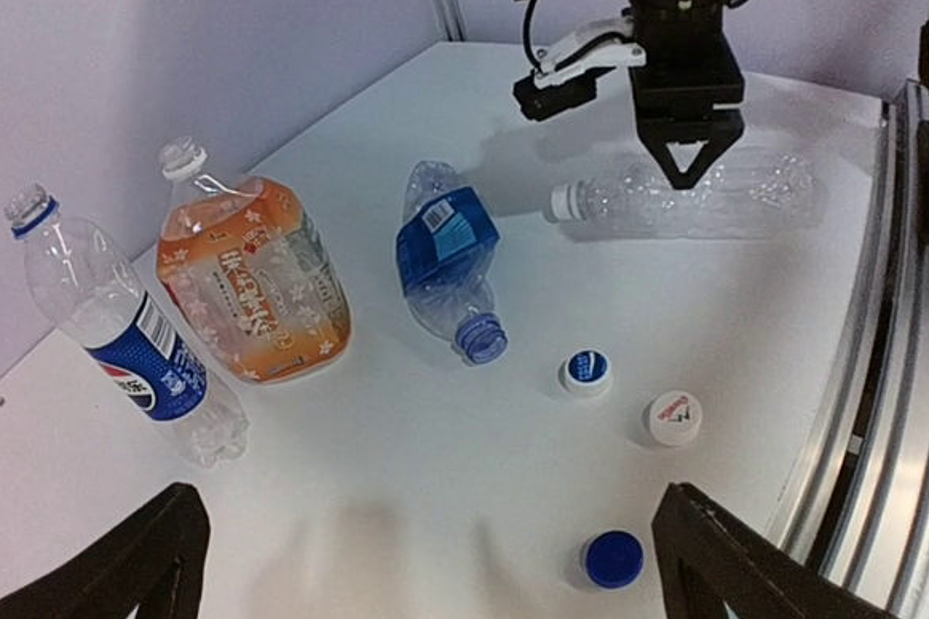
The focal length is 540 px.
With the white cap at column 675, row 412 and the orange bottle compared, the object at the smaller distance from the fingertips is the white cap.
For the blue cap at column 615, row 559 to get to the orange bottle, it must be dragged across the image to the left.
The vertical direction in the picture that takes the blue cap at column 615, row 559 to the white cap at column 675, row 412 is up.
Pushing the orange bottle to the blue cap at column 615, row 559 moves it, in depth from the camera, closer
